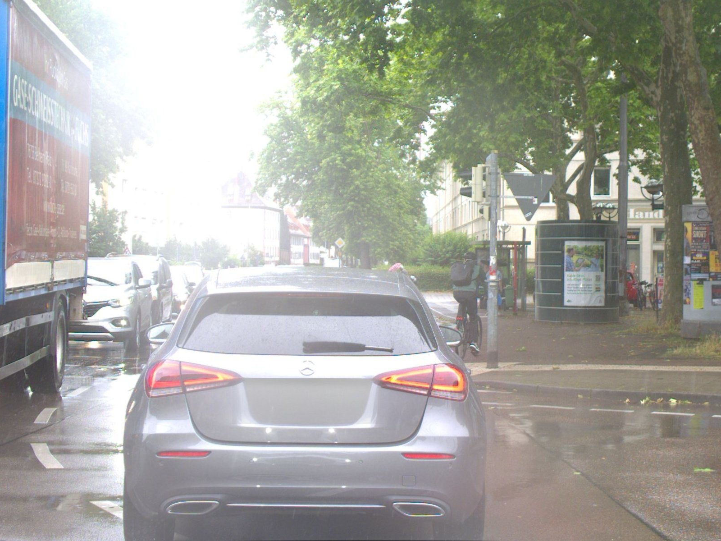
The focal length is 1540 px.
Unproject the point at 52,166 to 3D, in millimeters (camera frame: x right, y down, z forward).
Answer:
(-3009, -1013, 15066)

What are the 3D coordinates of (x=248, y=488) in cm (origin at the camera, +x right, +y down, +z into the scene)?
(-50, 96, 687)

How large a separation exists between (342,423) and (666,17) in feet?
89.6

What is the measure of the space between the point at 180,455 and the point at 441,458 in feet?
3.84

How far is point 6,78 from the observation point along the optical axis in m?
13.1

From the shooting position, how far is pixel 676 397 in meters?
19.1

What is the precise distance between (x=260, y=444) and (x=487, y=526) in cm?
108

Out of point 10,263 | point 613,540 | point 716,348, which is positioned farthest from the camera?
point 716,348

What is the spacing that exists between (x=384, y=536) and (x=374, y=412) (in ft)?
1.80

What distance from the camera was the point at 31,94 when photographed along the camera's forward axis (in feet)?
44.2

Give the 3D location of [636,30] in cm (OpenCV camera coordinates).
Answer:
(702, -605, 3918)

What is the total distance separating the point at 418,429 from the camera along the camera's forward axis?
6.93 m

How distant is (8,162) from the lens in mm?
13093

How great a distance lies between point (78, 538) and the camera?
6.73 metres

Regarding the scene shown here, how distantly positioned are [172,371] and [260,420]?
0.51m

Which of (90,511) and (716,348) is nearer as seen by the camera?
(90,511)

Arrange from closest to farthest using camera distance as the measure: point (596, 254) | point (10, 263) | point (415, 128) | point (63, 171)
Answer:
point (10, 263)
point (63, 171)
point (596, 254)
point (415, 128)

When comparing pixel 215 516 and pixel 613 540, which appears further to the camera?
pixel 613 540

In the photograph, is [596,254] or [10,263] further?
[596,254]

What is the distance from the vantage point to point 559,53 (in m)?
46.2

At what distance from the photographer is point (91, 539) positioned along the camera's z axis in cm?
684

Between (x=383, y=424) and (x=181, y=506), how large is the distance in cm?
97

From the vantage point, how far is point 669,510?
9721 millimetres
